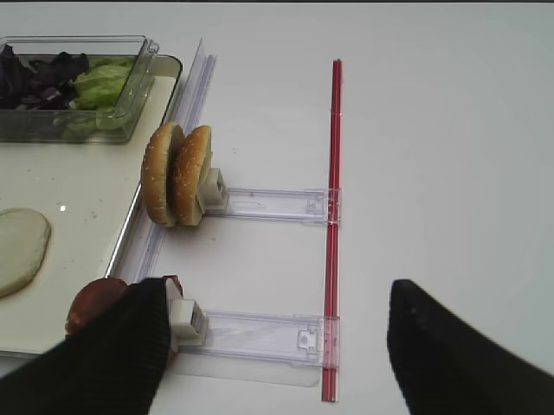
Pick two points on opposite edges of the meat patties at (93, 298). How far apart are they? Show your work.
Physical size ~ 4.6 cm
Endpoints: (66, 322), (118, 278)
Apparent size = sqrt((118 - 66)**2 + (322 - 278)**2) = 68 px
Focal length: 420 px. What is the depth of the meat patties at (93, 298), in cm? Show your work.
Depth = focal length * physical size / apparent size = 420 * 4.6 / 68 = 28.4 cm
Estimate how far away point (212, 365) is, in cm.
32.4
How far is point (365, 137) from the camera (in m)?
0.458
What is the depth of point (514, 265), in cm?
36.1
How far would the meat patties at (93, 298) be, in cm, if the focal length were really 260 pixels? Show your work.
Depth = focal length * physical size / apparent size = 260 * 4.6 / 68 = 17.6 cm
